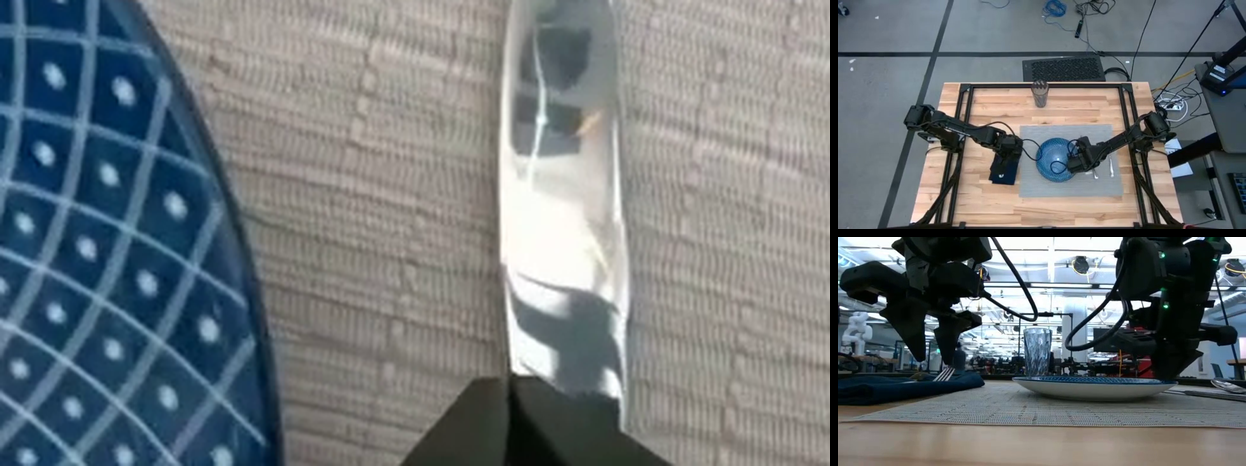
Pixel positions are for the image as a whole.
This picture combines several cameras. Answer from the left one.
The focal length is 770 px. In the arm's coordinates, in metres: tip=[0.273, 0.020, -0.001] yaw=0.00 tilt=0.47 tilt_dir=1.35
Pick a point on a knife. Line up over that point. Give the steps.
Knife: at (565, 155)
Where the gripper would land: (486, 401)
Offset right in the image ≈ 0.013 m
Offset up in the image ≈ 0.039 m
Image right, in the arm's axes = (cos(yaw), sin(yaw)) = (cos(0.00), sin(0.00)) = (1.000, 0.000)
Image up, in the arm's axes = (-sin(yaw), cos(yaw)) = (0.000, 1.000)
Move = offset right × image right + offset up × image up = 0.013 × (1.000, 0.000) + 0.039 × (0.000, 1.000) = (0.013, 0.039) m
New position = tip + move = (0.273, 0.020) + (0.013, 0.039) = (0.286, 0.059) m
Length of the move = √(0.013² + 0.039²) = 0.041 m
Lined up before the move (within 0.02 m)? 0.041 ≥ 0.02, so no
